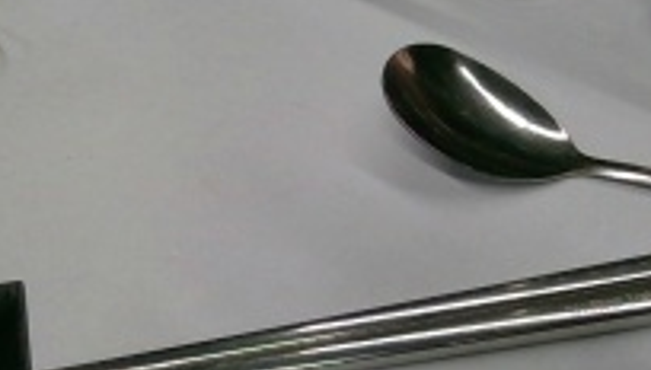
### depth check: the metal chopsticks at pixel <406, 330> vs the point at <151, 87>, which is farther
the point at <151, 87>

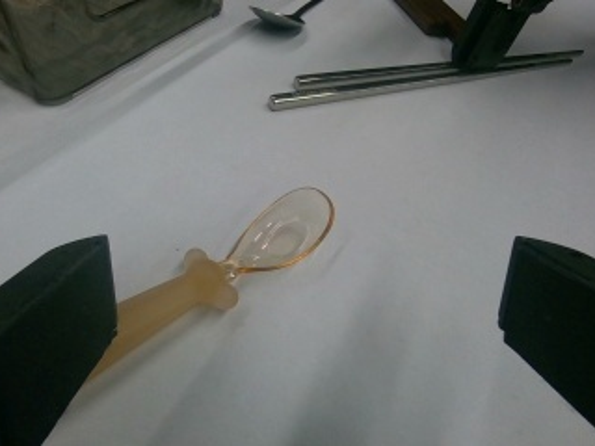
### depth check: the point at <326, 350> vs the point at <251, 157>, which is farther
the point at <251, 157>

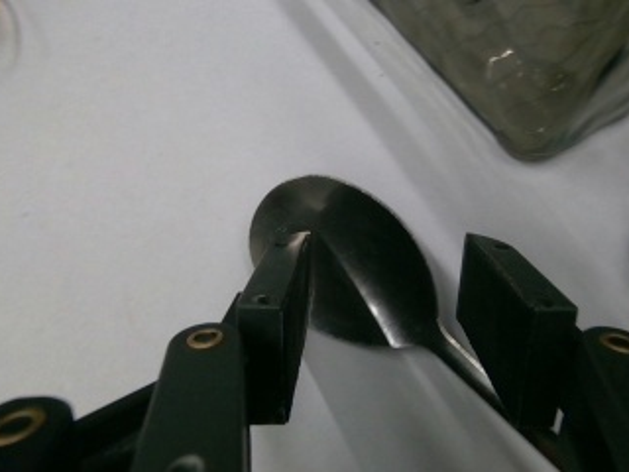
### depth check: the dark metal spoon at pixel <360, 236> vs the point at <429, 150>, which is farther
the point at <429, 150>

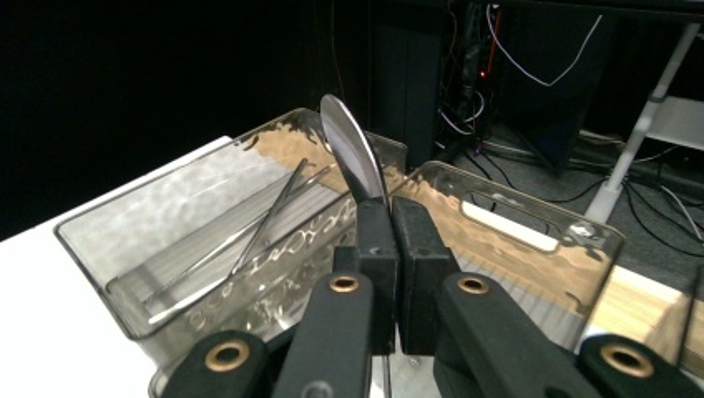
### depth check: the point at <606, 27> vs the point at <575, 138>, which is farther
the point at <575, 138>

